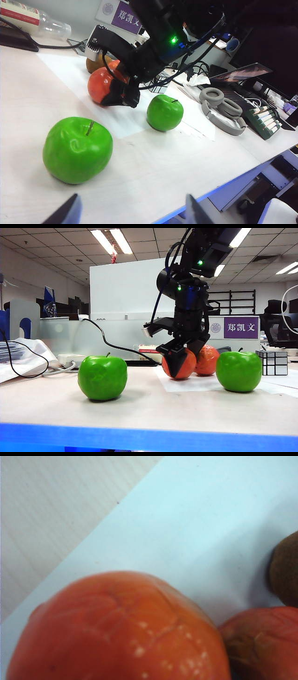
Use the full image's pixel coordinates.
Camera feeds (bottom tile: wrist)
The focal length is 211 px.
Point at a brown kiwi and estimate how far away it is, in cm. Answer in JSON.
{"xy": [286, 568], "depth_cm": 13.4}
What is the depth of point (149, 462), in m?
0.121
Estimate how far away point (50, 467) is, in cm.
10.4
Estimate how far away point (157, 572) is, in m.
0.128
